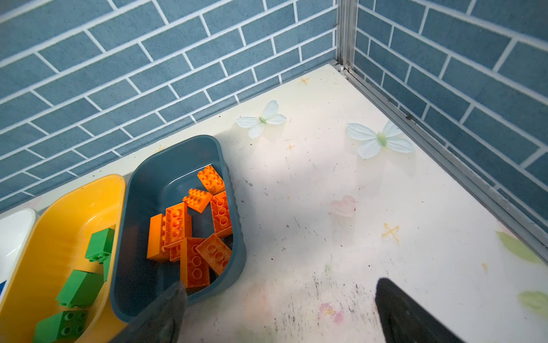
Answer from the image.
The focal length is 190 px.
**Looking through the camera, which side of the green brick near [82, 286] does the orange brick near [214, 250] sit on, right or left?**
right

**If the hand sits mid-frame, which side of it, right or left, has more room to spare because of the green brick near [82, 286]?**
right

